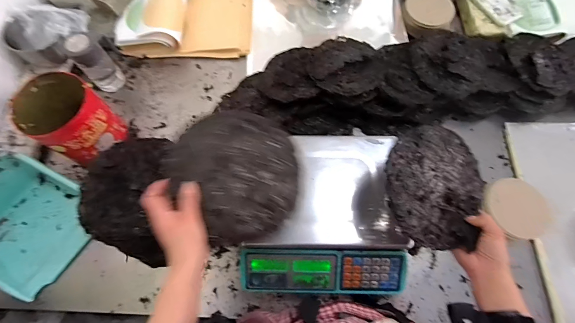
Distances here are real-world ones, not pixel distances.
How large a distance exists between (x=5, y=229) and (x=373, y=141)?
862 millimetres

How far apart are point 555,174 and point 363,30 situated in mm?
661

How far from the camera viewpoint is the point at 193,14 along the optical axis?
898mm

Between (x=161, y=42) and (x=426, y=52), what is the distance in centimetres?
73.2

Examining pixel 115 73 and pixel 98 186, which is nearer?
pixel 98 186

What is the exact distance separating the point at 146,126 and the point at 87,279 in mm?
391

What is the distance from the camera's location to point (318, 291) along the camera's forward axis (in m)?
0.582

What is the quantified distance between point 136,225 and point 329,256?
350 millimetres

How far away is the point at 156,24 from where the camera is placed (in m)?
0.834

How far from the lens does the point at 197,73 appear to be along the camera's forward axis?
860 millimetres

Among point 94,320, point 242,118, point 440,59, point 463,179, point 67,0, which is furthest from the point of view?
point 67,0

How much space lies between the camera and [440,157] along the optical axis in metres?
0.490

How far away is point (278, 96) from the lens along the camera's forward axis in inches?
28.48

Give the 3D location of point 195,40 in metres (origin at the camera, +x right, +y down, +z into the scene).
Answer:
(-0.276, -0.362, 0.879)

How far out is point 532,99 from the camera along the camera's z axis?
2.492 ft

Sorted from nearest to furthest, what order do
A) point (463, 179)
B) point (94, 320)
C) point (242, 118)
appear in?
point (242, 118) → point (463, 179) → point (94, 320)

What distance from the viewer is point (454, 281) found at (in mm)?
670

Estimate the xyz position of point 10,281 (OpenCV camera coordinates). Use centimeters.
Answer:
(-59.1, 25.7, 62.7)

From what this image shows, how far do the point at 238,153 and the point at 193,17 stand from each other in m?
0.660

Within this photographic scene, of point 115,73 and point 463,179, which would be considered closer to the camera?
point 463,179

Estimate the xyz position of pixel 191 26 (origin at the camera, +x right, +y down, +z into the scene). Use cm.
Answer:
(-29.0, -40.9, 88.8)

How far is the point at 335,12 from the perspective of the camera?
93.0cm

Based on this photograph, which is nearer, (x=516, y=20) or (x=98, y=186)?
(x=98, y=186)
